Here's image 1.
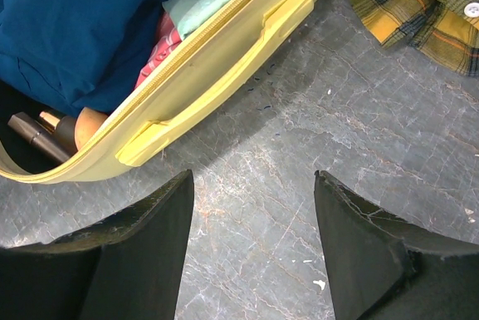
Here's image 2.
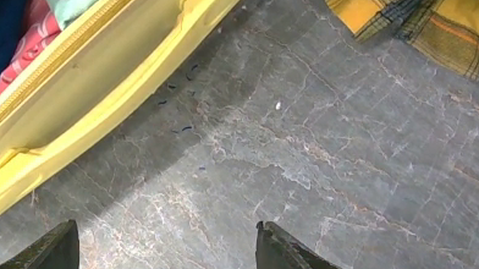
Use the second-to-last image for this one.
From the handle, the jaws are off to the right as seen in the photo.
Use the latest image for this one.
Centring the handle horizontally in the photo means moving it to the right.
